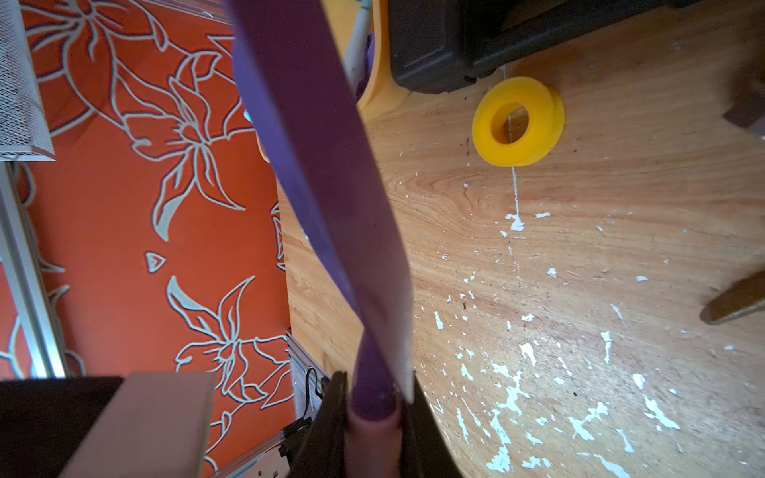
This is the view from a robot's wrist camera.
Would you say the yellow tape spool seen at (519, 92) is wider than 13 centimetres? no
